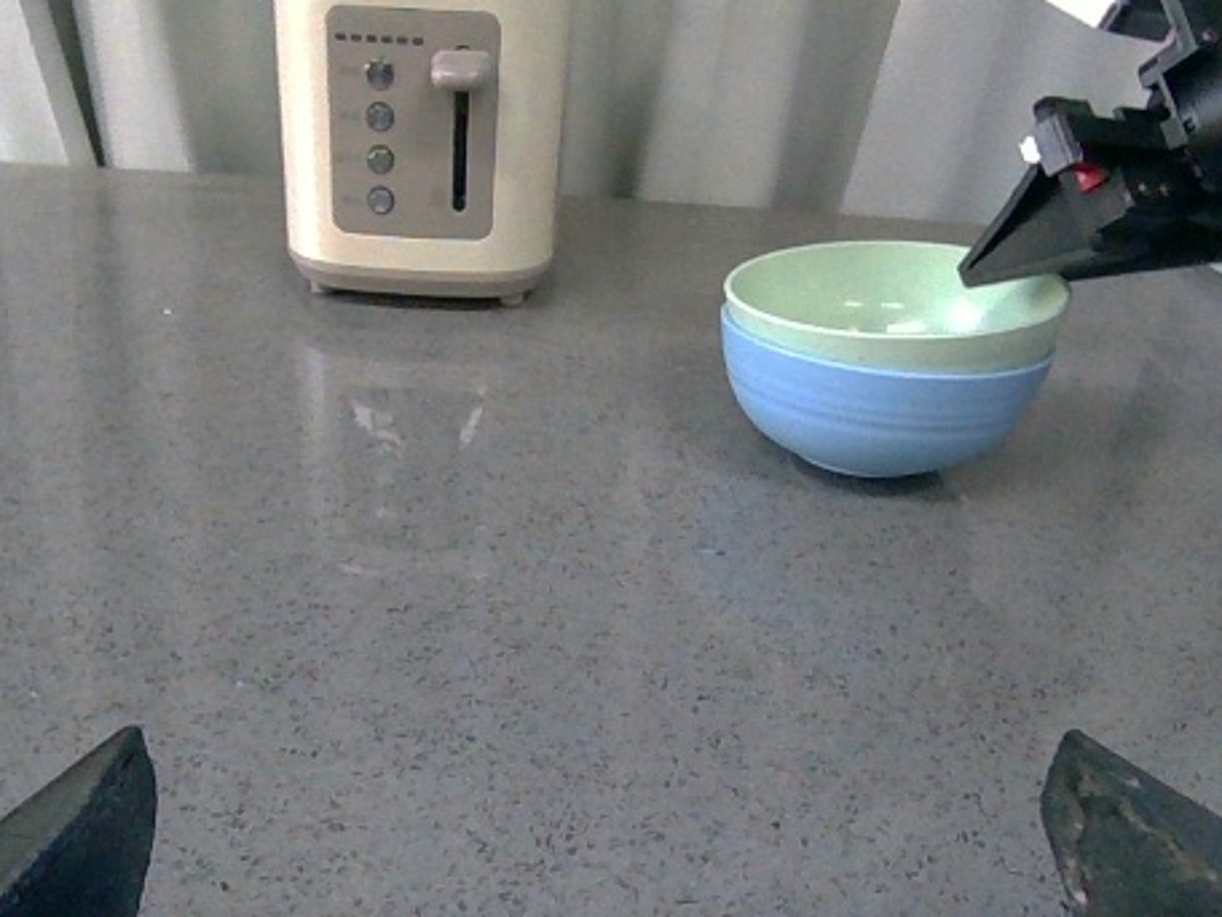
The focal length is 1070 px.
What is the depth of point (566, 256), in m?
0.703
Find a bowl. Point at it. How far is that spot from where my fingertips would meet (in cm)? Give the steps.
Where the fingertips would meet: pixel (584, 769), depth ≈ 10.2 cm
Bowl: pixel (893, 307), depth ≈ 47.1 cm
Forward = object depth − fingertip depth = 47.1 − 10.2 = 36.9 cm
Right of the fingertips ≈ 16.9 cm
Down from the fingertips ≈ -12.6 cm
Total distance = √(forward² + right² + down²) = √(36.9² + 16.9² + (-12.6)²) = 42.5 cm
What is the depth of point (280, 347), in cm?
55.2
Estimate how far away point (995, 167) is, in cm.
78.9
